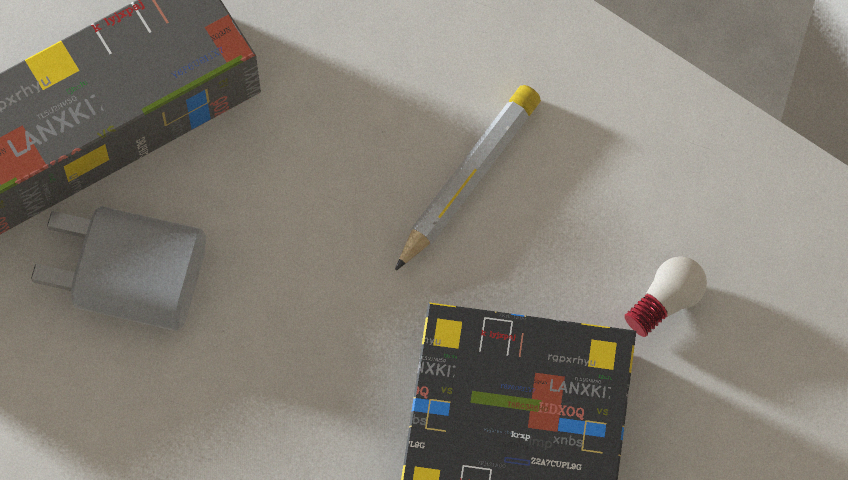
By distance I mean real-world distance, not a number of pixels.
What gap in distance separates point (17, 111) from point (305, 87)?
0.116m

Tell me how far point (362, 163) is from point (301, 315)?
0.218ft

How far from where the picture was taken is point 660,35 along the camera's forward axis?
172.2 centimetres

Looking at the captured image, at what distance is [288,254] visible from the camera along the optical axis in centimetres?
113.6

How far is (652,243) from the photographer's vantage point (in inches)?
44.79

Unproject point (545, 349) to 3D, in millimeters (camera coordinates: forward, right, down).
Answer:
(1094, 45, 40)

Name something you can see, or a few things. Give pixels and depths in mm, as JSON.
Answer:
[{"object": "bulb", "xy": [668, 294], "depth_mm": 1112}]

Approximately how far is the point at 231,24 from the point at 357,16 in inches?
2.49

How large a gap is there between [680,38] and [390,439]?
0.660m

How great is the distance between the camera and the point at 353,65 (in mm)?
1164

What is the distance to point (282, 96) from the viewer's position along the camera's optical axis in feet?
3.805

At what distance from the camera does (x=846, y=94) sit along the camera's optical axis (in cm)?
129.7

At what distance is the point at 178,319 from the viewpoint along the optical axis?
3.640ft

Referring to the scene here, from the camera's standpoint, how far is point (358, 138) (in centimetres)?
115.3

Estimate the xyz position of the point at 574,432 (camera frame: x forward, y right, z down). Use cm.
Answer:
(108.3, 5.5, 7.0)
